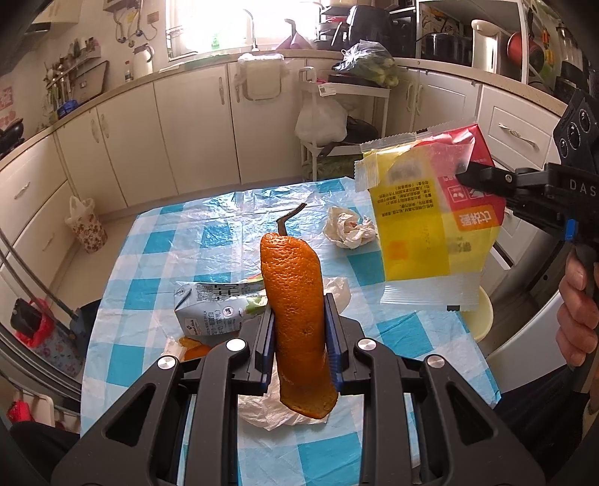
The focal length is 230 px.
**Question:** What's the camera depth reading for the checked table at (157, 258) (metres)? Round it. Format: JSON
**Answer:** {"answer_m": 0.33}

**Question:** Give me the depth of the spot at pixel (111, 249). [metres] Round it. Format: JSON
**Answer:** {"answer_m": 0.96}

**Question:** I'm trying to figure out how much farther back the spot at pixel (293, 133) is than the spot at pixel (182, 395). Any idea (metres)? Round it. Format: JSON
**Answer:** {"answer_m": 1.00}

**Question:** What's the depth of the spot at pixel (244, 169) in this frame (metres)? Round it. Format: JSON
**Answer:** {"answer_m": 1.16}

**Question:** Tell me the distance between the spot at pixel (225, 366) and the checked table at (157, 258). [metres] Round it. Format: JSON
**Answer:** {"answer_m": 0.33}

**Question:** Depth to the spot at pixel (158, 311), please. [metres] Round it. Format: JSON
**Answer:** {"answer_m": 0.25}

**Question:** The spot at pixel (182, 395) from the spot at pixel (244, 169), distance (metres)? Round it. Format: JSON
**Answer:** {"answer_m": 1.21}

